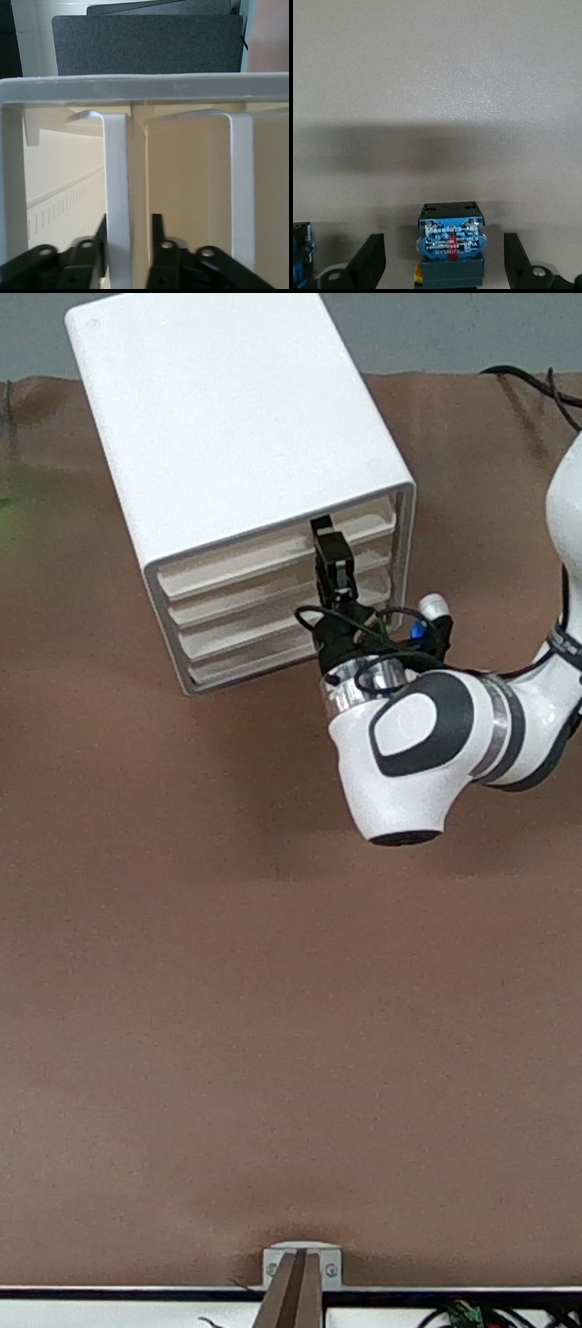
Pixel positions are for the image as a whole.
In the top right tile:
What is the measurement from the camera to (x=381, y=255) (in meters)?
0.152

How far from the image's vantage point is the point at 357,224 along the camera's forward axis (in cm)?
16.4

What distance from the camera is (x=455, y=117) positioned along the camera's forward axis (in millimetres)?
157

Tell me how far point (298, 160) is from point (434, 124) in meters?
0.082

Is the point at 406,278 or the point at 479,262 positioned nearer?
the point at 479,262

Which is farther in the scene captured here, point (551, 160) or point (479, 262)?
point (551, 160)

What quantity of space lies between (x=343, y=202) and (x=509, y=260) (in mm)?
101

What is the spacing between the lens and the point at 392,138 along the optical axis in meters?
0.160

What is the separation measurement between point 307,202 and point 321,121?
4.9cm

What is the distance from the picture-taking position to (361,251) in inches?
5.37

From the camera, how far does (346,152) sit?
0.161 meters

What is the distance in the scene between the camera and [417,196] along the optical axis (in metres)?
0.162

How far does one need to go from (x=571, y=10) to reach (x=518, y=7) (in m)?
0.032

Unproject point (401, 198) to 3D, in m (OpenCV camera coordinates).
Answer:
(-0.022, 0.033, 0.162)

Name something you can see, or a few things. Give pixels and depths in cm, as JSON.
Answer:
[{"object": "yellow button", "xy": [449, 244], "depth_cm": 13.5}, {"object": "table", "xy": [460, 84], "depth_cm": 15.5}]

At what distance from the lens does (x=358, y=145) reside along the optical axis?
161 mm

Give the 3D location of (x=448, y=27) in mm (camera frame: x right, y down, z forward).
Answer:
(6, -68, 153)
